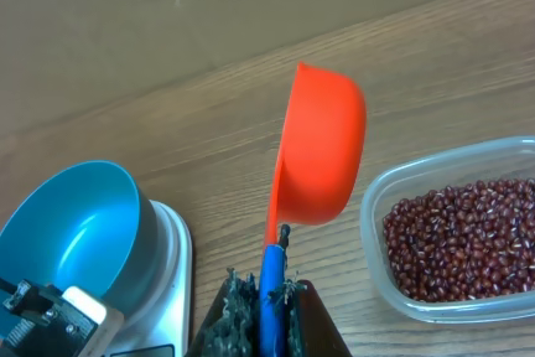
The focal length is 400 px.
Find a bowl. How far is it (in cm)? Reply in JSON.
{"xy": [523, 156], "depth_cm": 29.9}
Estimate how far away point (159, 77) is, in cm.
59.8
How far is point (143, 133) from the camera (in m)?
0.561
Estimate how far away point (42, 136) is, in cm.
64.5
